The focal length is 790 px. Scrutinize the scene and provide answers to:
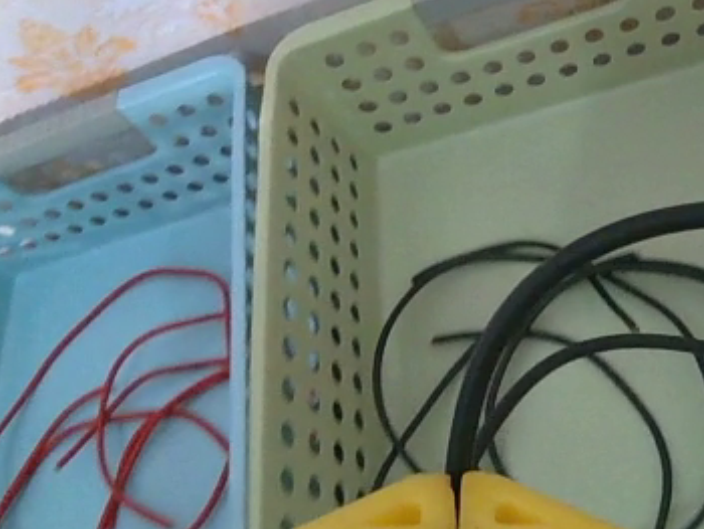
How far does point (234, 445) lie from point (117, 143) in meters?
0.178

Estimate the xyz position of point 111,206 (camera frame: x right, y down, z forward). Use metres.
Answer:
(-0.118, -0.030, 0.411)

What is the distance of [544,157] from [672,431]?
0.423 feet

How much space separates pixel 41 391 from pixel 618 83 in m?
0.316

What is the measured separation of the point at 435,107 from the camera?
1.141 ft

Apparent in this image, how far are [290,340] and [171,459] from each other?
116mm

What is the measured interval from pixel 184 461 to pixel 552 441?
0.538 feet

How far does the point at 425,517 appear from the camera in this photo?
0.265 feet

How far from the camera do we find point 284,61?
1.054 ft

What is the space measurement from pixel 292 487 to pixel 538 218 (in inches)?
5.84

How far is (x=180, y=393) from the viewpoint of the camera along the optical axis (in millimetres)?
368

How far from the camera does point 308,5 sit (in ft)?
1.078

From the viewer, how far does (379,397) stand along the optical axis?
305 millimetres

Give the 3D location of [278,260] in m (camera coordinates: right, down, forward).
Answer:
(-0.025, -0.002, 0.286)

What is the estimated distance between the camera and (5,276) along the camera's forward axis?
0.454 meters

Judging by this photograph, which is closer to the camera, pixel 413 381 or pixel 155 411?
pixel 413 381

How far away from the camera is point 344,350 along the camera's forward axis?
0.310 m

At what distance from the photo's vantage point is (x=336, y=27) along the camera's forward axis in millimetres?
314

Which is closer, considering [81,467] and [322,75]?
[322,75]

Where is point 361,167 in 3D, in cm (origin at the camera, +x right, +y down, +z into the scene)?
(0.5, -4.5, 36.3)

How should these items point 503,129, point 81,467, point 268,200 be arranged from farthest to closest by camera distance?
point 81,467 → point 503,129 → point 268,200

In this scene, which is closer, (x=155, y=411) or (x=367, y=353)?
(x=367, y=353)

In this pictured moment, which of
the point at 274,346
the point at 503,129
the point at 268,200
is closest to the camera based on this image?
the point at 274,346
